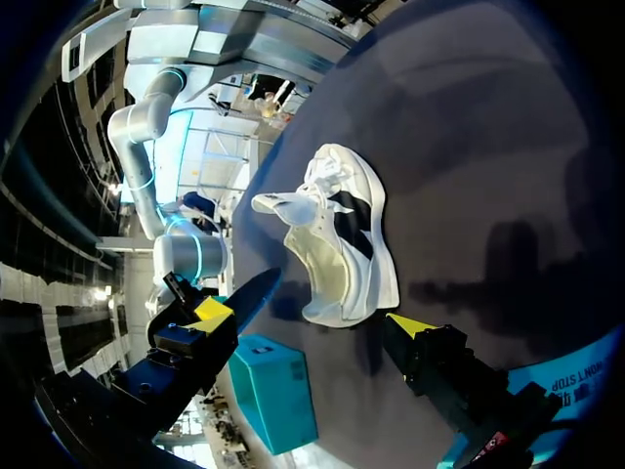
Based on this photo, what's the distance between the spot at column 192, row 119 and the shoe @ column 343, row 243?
~364.8 centimeters

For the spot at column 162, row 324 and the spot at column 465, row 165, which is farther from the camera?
The spot at column 162, row 324

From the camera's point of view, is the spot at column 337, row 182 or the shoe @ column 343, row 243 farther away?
The spot at column 337, row 182

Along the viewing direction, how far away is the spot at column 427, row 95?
~20.6 centimeters

